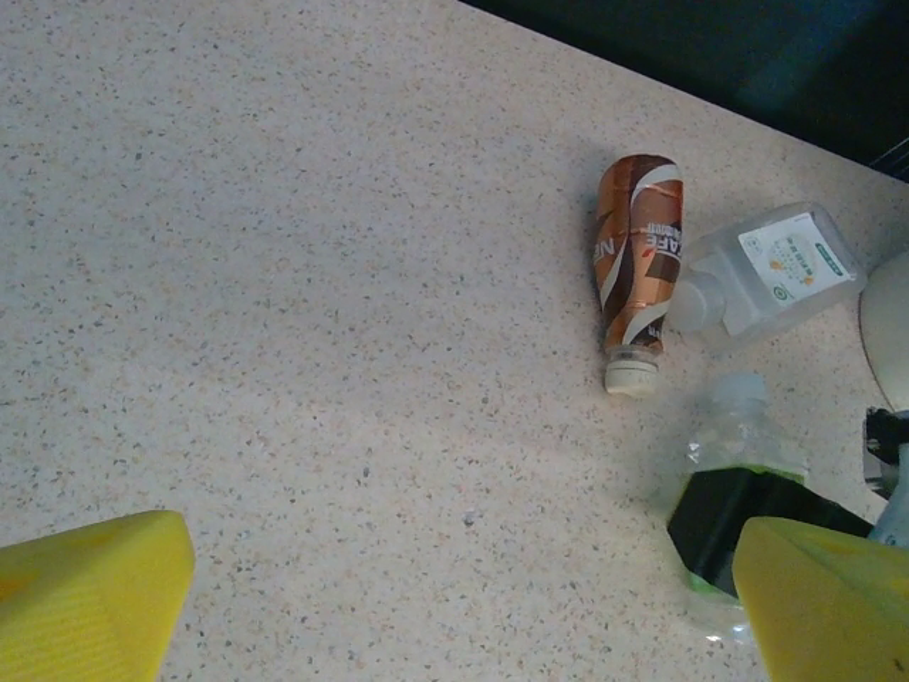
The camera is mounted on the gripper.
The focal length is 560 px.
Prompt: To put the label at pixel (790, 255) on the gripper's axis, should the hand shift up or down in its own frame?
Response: Down.

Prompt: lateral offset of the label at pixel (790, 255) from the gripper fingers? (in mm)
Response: Right by 241 mm.

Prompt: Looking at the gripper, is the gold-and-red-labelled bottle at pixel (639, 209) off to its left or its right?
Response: Right.

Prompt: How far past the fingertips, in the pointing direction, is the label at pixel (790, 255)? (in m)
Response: Approx. 0.327 m.

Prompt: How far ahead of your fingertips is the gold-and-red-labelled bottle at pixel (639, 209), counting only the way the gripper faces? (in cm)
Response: Approx. 30.0 cm.

